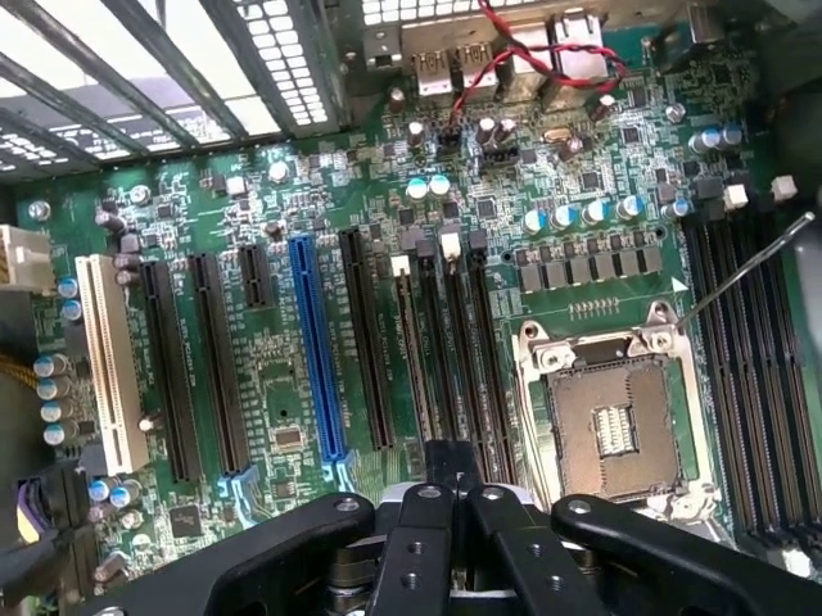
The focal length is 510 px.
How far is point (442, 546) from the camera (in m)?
0.087
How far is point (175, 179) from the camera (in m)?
0.209
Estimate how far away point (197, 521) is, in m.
0.206
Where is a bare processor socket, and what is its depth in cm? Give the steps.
Position in the image: (615, 425)
Edges: (522, 430), (701, 405)
Span in the image = sqrt((701 - 522)^2 + (430 - 405)^2) = 181 px
Physical span: about 7.7 cm
Depth = focal length * physical span / span in the image = 510 * 7.7 / 181 = 21.7 cm
